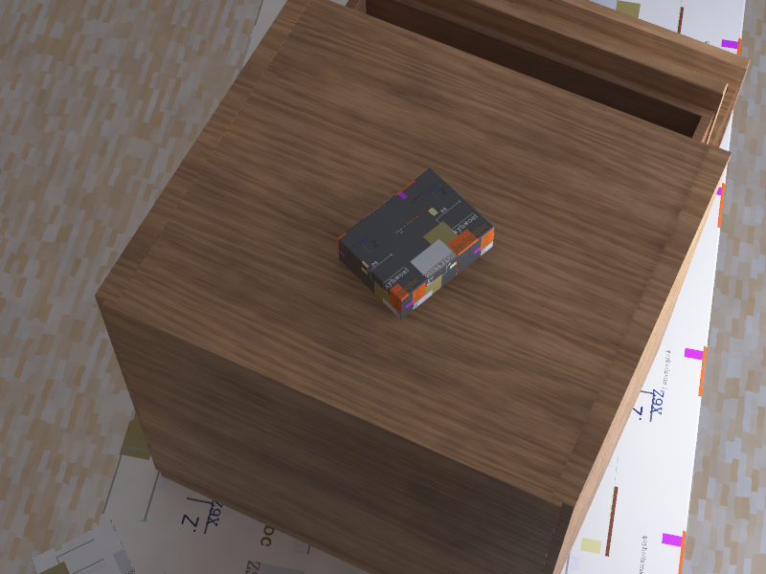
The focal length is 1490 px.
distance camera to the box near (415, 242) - 3.5 ft.
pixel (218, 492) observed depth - 4.4 ft.
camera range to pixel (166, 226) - 3.6 ft.
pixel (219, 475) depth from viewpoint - 4.2 ft.
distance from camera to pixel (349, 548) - 4.3 ft.
